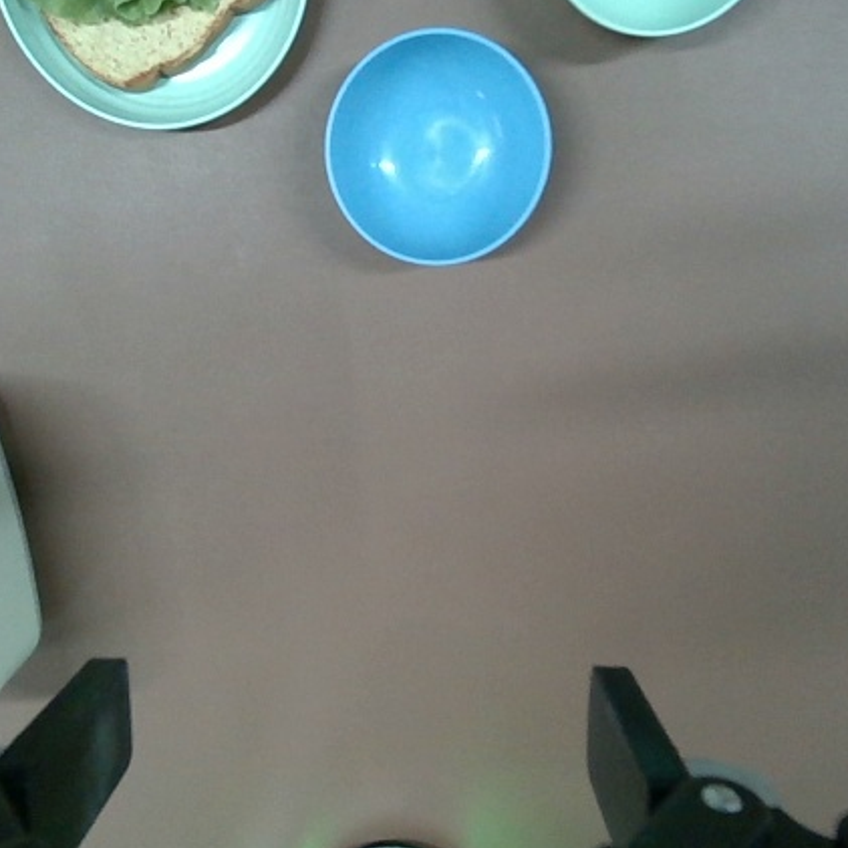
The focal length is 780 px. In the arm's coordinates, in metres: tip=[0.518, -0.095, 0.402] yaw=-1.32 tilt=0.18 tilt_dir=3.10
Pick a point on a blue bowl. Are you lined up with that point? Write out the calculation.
Blue bowl: pixel (440, 121)
Where the gripper would land: (423, 356)
Gap right in the image ~ 0.013 m
Gap up in the image ~ 0.156 m
Image right, in the arm's axes = (cos(yaw), sin(yaw)) = (cos(-1.32), sin(-1.32)) = (0.248, -0.969)
Image up, in the arm's axes = (-sin(yaw), cos(yaw)) = (0.969, 0.248)
Move = gap right * image right + gap up * image up = 0.013 * (0.248, -0.969) + 0.156 * (0.969, 0.248) = (0.154, 0.026) m
Target = tip + move = (0.518, -0.095) + (0.154, 0.026) = (0.672, -0.069) m
Length of the move = sqrt(0.154**2 + 0.026**2) = 0.156 m
Lined up (within 0.02 m)? 0.156 >= 0.02, so no
